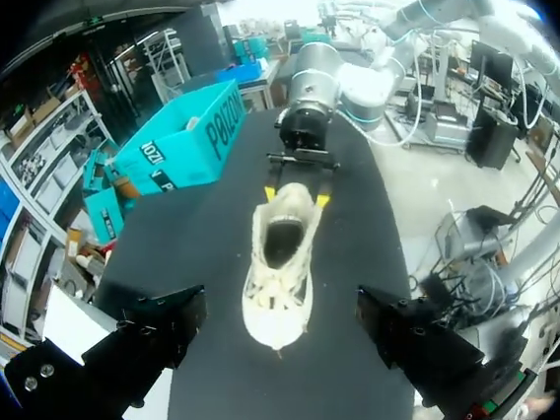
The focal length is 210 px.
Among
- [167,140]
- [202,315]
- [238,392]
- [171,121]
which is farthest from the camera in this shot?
[171,121]

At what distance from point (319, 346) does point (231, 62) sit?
1.925 metres

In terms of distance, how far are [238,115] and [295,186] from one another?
0.429 metres

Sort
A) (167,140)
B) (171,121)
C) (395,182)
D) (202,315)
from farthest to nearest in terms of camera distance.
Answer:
(395,182) → (171,121) → (167,140) → (202,315)

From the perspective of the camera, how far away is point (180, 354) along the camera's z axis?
0.063m

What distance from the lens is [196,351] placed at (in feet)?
0.837

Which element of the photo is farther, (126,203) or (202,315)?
(126,203)

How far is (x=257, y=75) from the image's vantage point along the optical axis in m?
1.247

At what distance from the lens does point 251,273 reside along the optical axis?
25.7cm

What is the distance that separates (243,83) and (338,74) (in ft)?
3.654

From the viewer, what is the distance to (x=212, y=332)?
274 millimetres

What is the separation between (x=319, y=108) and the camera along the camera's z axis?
340mm

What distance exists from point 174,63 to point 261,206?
4091 millimetres

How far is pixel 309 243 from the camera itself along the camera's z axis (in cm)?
24.2

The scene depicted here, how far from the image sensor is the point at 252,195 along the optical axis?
0.445 metres

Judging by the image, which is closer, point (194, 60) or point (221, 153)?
point (221, 153)

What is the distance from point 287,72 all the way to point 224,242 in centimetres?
127.7

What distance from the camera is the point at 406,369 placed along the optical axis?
0.047 metres

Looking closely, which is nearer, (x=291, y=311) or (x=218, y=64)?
(x=291, y=311)

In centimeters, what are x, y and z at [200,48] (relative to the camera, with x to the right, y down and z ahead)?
(-65.8, -135.1, 125.7)

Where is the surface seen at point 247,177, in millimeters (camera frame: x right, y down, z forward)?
(-76, -76, 487)

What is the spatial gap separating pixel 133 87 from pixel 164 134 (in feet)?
12.844

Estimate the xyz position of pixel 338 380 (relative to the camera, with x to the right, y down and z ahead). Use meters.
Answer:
(0.079, 0.226, 0.201)
